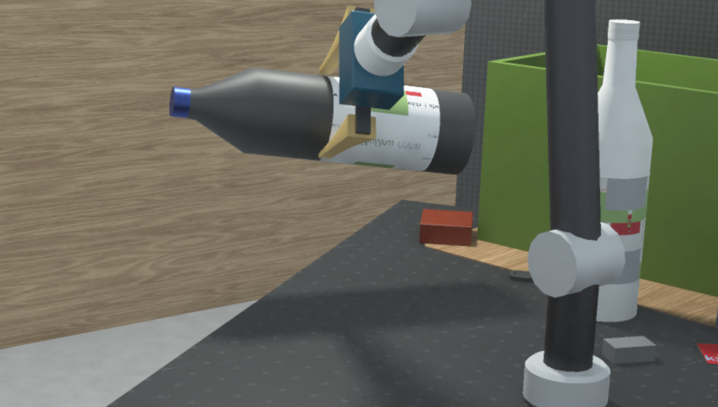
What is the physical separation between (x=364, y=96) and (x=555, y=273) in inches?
9.76

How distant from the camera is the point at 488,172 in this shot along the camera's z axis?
157.9 cm

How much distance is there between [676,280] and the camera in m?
1.447

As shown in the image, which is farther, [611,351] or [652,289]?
[652,289]

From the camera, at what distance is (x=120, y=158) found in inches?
151.50

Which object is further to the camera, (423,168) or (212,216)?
(212,216)

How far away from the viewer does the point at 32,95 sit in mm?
3640

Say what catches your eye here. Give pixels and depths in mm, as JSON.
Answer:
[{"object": "block", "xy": [628, 349], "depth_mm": 1218}, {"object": "bottle", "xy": [317, 115], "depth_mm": 1308}]

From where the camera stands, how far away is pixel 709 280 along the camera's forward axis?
1.421 meters

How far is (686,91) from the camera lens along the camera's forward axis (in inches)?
55.15

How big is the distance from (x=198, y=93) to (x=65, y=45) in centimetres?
247.7

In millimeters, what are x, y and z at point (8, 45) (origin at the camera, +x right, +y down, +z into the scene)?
(-959, -431, 3566)

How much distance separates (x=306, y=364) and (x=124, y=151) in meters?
2.755

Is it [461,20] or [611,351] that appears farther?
[611,351]

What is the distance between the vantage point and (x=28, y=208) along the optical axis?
3708mm

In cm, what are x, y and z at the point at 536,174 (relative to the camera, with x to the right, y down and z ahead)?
(20.9, -3.4, 153.7)

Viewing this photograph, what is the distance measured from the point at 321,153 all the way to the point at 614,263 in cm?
35.5

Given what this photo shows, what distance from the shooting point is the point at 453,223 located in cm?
158.2
